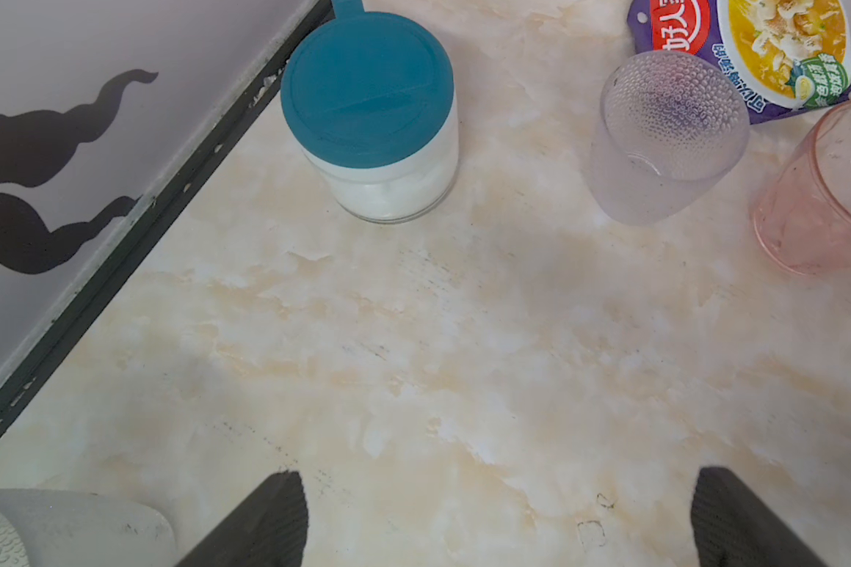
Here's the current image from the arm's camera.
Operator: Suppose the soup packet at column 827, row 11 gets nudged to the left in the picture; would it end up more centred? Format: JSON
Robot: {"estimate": "yes"}
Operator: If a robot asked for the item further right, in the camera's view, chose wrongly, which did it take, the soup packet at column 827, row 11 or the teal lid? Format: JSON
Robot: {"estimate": "the teal lid"}
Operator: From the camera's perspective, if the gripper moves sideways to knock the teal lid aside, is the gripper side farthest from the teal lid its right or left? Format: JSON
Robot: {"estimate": "right"}
